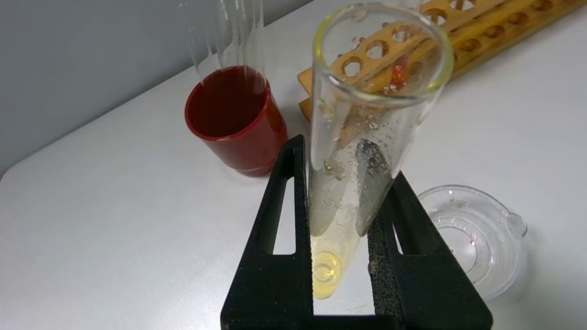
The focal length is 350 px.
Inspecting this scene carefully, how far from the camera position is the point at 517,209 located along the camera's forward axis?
0.980 ft

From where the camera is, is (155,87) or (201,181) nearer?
(201,181)

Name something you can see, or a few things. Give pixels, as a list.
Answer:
- clear glass container (473, 238)
- tube (359, 146)

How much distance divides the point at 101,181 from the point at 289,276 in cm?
42.4

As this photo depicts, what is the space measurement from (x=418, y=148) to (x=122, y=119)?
0.378 m

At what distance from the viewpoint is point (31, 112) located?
0.440 meters

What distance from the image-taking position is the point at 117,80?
1.501 ft

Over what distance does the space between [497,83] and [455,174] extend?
0.117 m

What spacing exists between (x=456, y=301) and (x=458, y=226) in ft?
0.857

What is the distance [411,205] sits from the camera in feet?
0.313

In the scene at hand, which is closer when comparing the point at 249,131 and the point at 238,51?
the point at 249,131

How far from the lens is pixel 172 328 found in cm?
32.9

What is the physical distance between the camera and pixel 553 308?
26.1 centimetres

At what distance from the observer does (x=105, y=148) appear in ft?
1.487

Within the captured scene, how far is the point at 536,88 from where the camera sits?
34.4 centimetres

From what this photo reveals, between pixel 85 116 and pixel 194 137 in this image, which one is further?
pixel 85 116

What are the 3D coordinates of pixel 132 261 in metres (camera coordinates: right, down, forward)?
(-0.169, 0.102, 0.372)

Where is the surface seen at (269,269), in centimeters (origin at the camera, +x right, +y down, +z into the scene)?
(-0.5, 2.4, 7.9)
